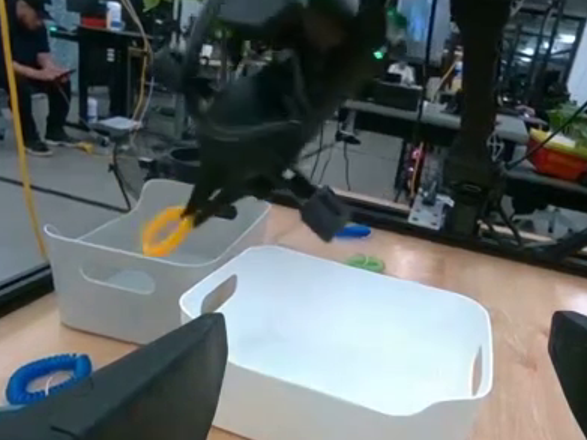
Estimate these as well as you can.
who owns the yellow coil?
Can't tell from the photo who owns it.
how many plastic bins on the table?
Two bins.
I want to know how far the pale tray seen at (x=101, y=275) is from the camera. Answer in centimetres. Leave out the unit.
36.5
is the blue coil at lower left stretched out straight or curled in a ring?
It's curled in a ring.
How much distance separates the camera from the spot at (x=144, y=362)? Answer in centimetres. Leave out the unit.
8.1
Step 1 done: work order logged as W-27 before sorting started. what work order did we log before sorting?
The work order was W-27.
